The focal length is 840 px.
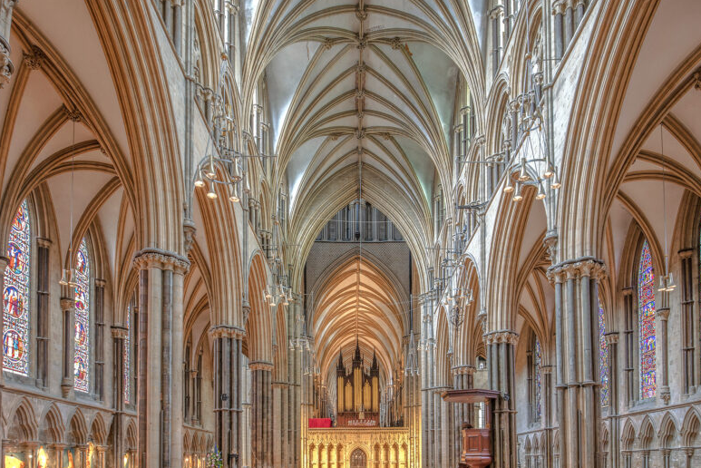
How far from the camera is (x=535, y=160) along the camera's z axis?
69.9ft

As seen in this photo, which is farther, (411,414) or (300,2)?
(411,414)

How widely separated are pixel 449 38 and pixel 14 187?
57.7 ft

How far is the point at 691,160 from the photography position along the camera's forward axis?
23.9m

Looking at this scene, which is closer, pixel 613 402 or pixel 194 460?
pixel 613 402

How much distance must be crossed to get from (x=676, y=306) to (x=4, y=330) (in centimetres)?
2110

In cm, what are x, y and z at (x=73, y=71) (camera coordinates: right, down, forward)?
(-636, -373, 1958)

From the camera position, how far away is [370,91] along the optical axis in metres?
42.4

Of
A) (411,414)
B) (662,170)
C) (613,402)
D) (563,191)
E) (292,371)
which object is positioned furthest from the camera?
(411,414)

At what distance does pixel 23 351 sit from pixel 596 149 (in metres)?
17.9

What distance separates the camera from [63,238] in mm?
28298

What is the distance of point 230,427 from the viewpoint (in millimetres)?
30190

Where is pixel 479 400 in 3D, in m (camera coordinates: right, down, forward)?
(4.54, 5.87, 29.45)

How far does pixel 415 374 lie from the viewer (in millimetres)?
60832

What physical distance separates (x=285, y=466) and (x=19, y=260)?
26.2 metres

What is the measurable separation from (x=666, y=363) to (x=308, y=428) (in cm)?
3918

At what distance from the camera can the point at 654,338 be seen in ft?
96.5

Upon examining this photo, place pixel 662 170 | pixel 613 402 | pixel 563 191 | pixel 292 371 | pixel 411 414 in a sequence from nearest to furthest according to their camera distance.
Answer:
pixel 563 191, pixel 662 170, pixel 613 402, pixel 292 371, pixel 411 414

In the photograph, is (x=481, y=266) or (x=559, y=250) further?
(x=481, y=266)

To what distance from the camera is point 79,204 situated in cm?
2828

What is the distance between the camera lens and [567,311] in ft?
66.4

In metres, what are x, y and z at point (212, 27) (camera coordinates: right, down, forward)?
(-4.23, -6.34, 26.15)

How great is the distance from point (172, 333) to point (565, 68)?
460 inches
